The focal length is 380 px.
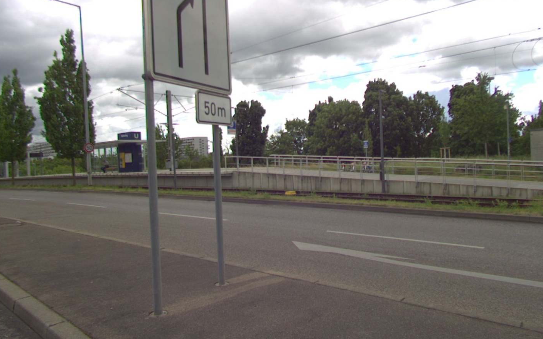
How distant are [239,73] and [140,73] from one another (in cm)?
128

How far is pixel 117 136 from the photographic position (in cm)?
3616

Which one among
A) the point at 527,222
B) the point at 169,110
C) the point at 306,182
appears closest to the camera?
the point at 527,222

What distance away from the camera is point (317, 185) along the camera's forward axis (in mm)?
20233

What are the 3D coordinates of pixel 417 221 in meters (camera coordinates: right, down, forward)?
(3.47, 1.20, 9.04)

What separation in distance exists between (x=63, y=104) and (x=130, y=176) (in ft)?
24.3

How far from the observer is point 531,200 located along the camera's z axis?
12.9 m

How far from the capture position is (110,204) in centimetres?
1508

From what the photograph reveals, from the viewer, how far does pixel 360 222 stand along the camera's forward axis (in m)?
9.04

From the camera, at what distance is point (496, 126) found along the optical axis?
28739 millimetres

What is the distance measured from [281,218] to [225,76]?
20.8ft

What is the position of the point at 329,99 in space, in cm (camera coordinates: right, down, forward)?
(783, -911, 5072)

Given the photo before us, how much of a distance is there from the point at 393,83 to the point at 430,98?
18.4ft

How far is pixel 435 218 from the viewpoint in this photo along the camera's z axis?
9481 millimetres

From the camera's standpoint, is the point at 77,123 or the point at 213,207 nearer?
the point at 213,207

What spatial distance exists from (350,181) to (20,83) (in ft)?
101

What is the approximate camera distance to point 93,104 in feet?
91.2

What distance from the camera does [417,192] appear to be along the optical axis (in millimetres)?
16904

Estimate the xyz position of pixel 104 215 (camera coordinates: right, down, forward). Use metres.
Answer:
(-5.10, 1.36, 12.03)

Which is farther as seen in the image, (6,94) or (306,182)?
(6,94)

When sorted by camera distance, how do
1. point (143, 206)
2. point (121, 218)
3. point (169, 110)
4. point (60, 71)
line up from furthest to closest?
point (169, 110) → point (60, 71) → point (143, 206) → point (121, 218)

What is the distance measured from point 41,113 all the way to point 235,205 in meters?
18.6
